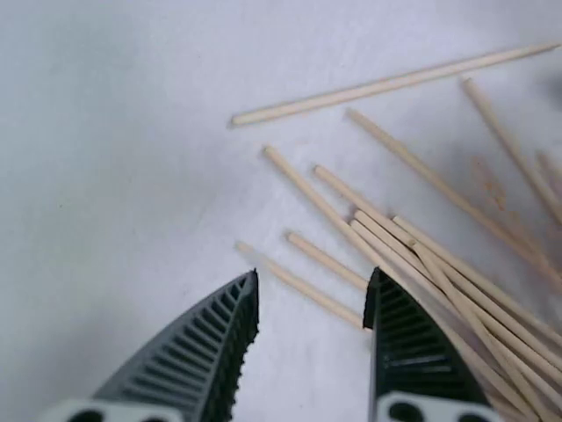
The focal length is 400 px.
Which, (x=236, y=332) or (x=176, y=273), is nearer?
(x=236, y=332)

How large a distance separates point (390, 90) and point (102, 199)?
0.572 feet

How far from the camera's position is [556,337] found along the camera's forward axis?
19.8 centimetres

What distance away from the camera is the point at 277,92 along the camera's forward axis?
229 mm

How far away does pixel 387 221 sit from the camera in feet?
0.691

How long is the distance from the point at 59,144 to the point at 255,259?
0.440ft

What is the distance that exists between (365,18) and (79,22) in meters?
0.175

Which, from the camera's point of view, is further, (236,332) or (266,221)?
(266,221)

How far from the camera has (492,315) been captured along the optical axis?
20.2cm

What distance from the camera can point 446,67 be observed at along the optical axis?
0.739 ft

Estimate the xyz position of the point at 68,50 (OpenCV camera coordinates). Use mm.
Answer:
(-130, -99, 243)

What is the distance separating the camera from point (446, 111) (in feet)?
0.724

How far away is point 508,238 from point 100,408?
0.667 feet

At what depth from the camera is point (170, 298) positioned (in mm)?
214

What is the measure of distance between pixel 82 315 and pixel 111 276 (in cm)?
2.5

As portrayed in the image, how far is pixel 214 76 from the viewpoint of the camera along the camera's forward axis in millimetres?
233

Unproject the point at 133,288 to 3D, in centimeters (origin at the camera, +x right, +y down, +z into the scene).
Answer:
(-8.1, 4.1, 21.6)

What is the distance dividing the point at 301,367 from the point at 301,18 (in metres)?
0.197

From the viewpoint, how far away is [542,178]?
0.212m

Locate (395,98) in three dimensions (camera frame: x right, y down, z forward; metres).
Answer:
(0.064, -0.064, 0.224)
